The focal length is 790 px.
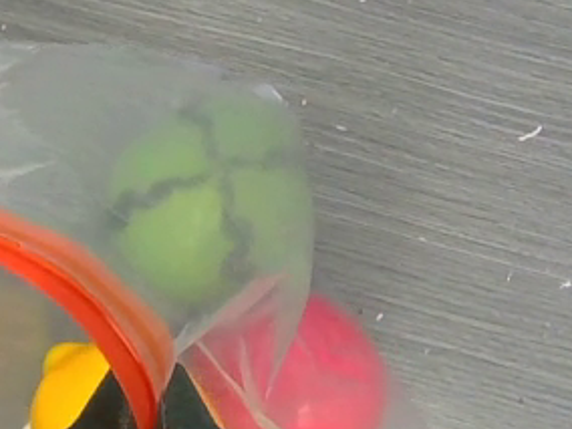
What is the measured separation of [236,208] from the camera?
37.5 centimetres

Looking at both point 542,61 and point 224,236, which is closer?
point 224,236

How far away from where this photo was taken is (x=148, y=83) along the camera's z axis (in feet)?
1.26

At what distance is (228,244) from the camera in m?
0.37

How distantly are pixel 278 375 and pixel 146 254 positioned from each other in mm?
85

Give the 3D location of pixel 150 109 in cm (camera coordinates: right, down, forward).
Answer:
(-6.6, -5.0, 38.2)

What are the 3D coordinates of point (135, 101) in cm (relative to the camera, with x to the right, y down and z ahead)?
(-7.3, -5.4, 38.2)

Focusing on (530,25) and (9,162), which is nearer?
(9,162)

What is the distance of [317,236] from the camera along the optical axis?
0.38m

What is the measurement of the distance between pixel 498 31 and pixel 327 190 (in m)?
0.11

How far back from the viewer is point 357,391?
1.169 feet

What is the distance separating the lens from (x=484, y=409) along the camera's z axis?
0.37 meters

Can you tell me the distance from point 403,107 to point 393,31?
1.49 inches

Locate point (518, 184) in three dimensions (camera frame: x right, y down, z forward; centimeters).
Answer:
(10.7, -1.3, 39.3)

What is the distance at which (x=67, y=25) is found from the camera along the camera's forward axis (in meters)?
0.39

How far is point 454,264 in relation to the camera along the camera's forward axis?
38.4 centimetres

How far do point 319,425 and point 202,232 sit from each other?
0.337 ft

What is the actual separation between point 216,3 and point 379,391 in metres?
0.20

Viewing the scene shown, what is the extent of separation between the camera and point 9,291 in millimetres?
357

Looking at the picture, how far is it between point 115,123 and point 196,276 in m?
0.09
